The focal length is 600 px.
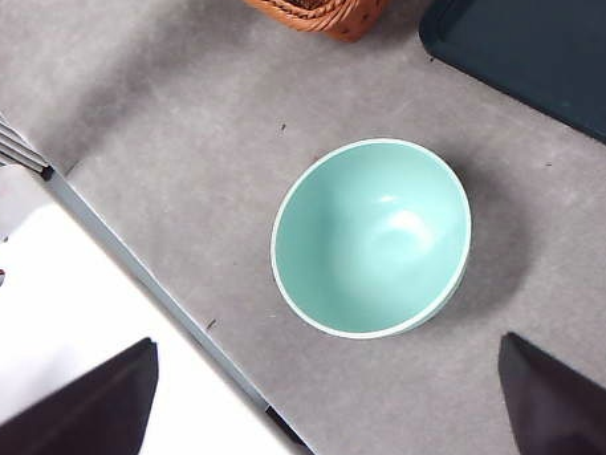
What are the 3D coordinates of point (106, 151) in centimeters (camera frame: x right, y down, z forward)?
(-17.4, -6.7, 53.8)

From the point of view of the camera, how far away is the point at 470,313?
1.170 ft

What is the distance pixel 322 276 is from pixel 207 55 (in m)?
0.257

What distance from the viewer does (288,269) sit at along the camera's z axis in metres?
0.351

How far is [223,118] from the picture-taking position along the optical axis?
49.4 cm

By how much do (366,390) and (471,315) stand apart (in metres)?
0.079

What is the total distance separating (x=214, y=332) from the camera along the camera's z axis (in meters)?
0.427

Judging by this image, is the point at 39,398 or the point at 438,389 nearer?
the point at 438,389

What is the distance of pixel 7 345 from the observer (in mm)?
506

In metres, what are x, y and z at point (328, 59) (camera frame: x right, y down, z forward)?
(0.020, -0.134, 0.470)

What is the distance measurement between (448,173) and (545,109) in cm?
10.5

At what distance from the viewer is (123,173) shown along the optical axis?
520mm

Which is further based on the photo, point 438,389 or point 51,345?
point 51,345

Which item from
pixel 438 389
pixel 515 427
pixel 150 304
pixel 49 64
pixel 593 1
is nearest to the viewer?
pixel 515 427

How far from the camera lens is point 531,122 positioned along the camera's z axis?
1.247ft

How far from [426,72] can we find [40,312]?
362 millimetres

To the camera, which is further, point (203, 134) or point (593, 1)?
point (203, 134)

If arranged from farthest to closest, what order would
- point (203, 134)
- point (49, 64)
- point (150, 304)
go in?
point (49, 64) → point (203, 134) → point (150, 304)

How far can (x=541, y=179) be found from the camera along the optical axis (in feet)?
1.196

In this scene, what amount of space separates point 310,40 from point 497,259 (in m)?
0.240

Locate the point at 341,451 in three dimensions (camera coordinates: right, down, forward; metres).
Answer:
(0.023, 0.134, 0.361)

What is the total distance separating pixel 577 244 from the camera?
342mm

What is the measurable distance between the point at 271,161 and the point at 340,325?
17.1cm
